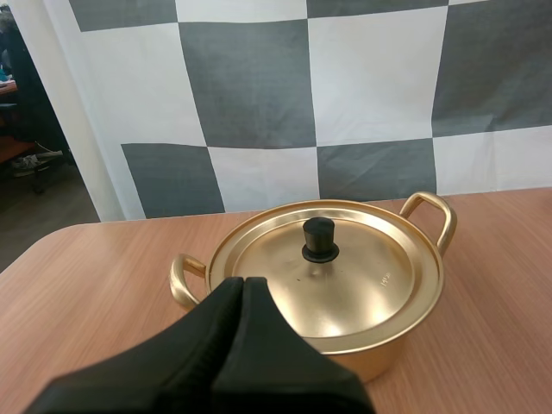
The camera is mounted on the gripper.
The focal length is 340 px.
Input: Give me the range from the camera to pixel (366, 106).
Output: 17.0 in
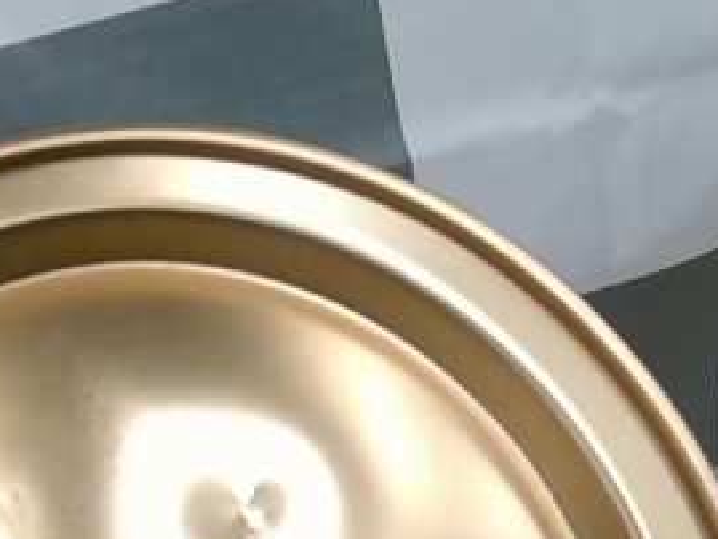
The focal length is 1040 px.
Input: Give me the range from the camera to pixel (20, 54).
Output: 14.2 in
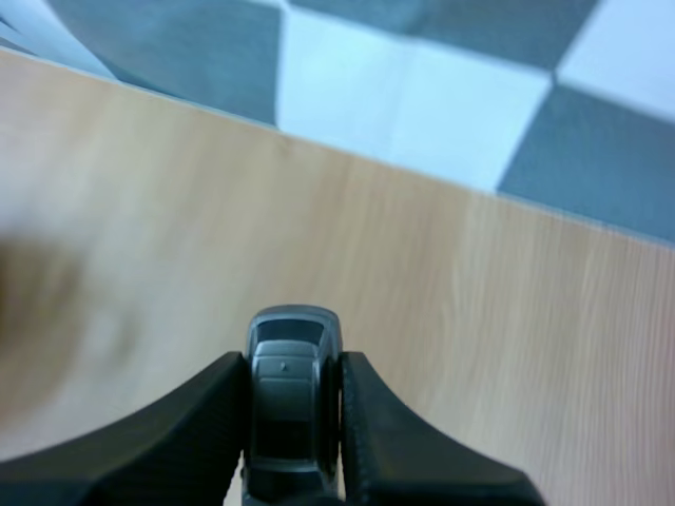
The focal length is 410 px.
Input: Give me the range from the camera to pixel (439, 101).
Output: 9.6 in
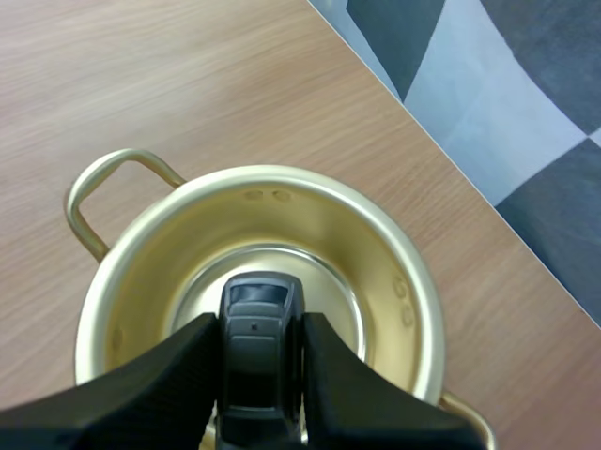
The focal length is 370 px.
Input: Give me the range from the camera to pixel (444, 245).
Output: 10.5 in
